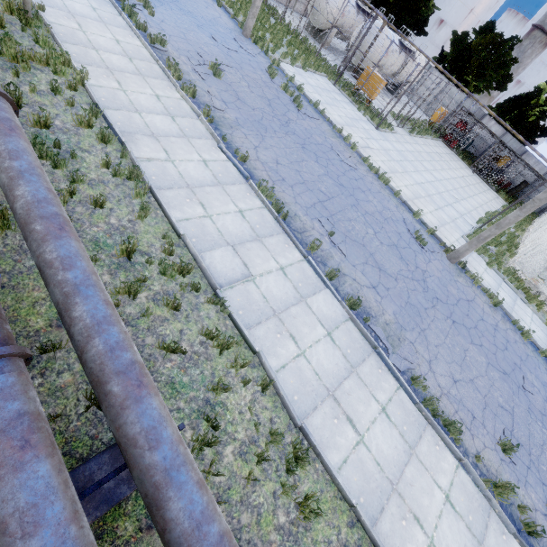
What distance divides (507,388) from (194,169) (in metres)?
11.9

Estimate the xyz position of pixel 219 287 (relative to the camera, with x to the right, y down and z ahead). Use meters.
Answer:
(-1.12, 0.30, 6.00)

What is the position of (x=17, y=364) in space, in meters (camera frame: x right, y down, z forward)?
(-2.61, 0.93, 2.97)

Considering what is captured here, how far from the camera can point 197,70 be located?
1162cm

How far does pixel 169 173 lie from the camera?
24.5 ft

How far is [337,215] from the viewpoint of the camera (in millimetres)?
10395

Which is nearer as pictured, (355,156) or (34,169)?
(34,169)

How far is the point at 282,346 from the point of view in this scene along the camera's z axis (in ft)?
19.9

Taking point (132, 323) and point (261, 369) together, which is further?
point (261, 369)

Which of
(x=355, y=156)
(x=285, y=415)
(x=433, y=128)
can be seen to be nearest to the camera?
(x=285, y=415)

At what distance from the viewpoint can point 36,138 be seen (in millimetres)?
5694

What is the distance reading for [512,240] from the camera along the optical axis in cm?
1891

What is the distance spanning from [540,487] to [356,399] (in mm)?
5945

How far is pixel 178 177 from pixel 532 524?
1150cm

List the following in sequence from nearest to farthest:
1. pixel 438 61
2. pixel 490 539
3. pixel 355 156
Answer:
pixel 490 539
pixel 355 156
pixel 438 61

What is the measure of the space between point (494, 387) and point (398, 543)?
6367 millimetres

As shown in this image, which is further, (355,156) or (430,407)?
(355,156)

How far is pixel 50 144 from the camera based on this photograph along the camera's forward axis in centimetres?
620

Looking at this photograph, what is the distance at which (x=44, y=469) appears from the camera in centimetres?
258

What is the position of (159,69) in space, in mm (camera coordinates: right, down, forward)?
(-3994, -7182, 10278)

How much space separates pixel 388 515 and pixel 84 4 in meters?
17.2

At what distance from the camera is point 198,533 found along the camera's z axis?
278cm

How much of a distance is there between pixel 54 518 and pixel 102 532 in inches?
54.0
